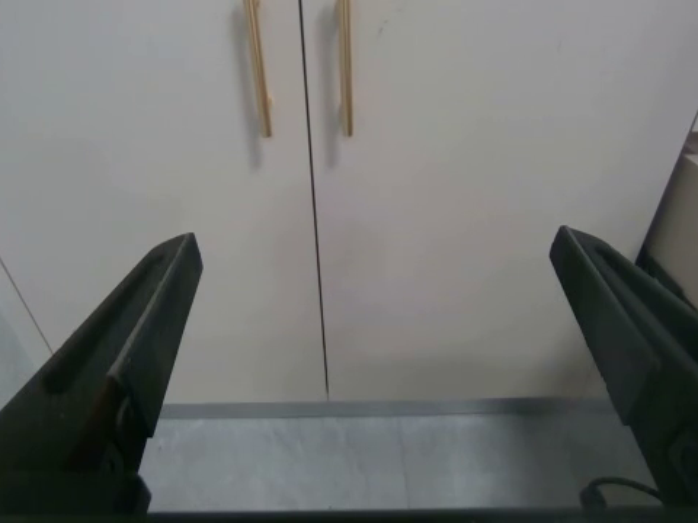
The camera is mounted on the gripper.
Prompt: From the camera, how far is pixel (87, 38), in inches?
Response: about 17.2 in

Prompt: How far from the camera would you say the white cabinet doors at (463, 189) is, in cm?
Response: about 54.7 cm

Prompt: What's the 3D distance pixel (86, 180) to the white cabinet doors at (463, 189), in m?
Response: about 0.425 m

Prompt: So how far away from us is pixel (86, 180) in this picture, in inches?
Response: about 20.6 in

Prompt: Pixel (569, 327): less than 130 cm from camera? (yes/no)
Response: yes

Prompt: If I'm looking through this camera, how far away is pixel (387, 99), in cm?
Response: about 48.2 cm

